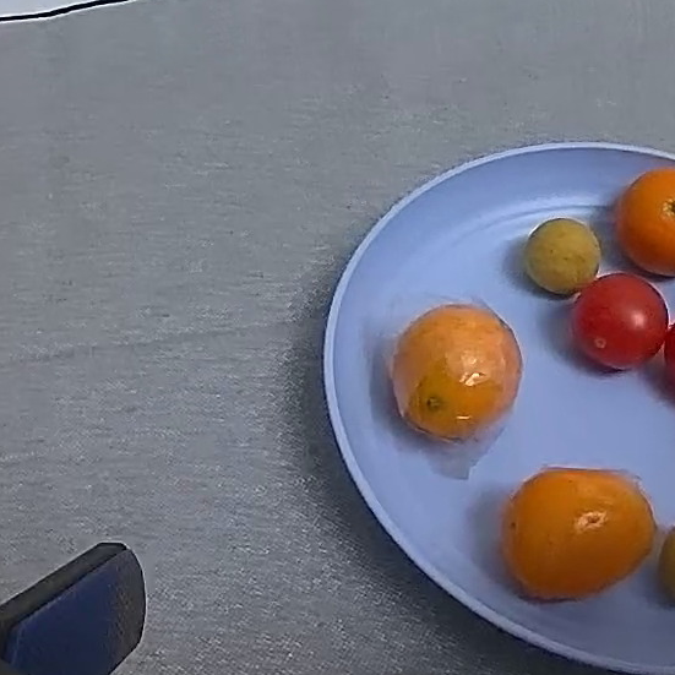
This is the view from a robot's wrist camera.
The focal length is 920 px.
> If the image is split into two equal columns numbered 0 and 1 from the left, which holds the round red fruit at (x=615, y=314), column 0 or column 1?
column 1
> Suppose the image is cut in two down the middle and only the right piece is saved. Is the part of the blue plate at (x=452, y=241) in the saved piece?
yes
